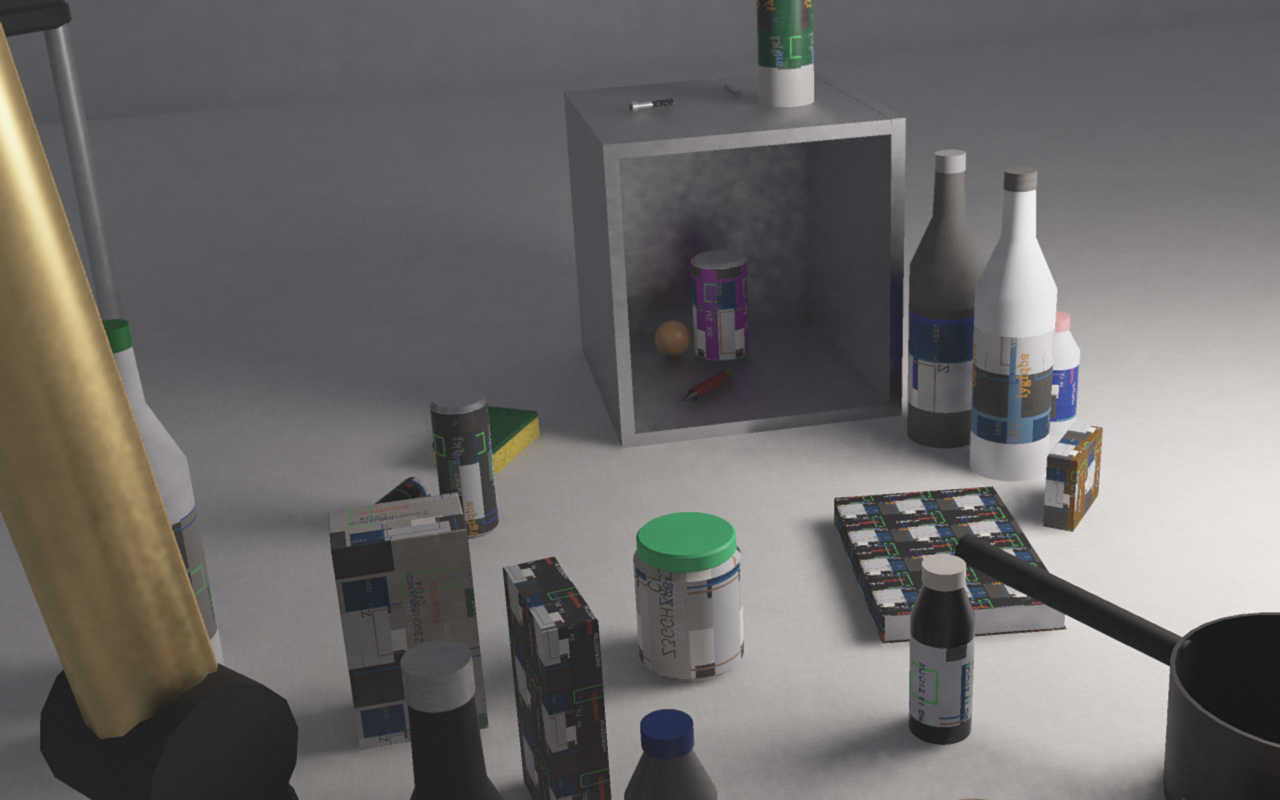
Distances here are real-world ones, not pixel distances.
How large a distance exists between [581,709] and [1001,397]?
65.7 cm

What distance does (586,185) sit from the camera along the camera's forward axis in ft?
5.350

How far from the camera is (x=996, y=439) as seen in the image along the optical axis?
4.724ft

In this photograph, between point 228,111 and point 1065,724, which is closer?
point 1065,724

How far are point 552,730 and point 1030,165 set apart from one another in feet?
6.546

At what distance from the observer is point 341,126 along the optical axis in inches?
132.43

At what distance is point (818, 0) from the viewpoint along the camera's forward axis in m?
3.851

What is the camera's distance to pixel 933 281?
1471mm

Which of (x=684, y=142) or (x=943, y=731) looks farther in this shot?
(x=684, y=142)

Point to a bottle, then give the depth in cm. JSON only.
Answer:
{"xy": [941, 654], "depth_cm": 102.8}

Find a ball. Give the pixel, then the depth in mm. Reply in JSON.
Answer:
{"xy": [672, 338], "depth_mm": 1766}

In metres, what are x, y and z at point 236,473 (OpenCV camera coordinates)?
(-0.429, 0.078, 1.571)

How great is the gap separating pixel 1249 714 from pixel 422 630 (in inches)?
23.20

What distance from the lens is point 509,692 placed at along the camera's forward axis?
114.9 centimetres

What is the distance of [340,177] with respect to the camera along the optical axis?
2874mm

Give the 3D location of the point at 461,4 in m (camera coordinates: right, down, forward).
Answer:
(-0.444, -0.984, 3.683)

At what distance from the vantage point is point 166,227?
2580 mm

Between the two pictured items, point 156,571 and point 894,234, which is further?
point 894,234

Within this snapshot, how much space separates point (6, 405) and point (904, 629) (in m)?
0.703
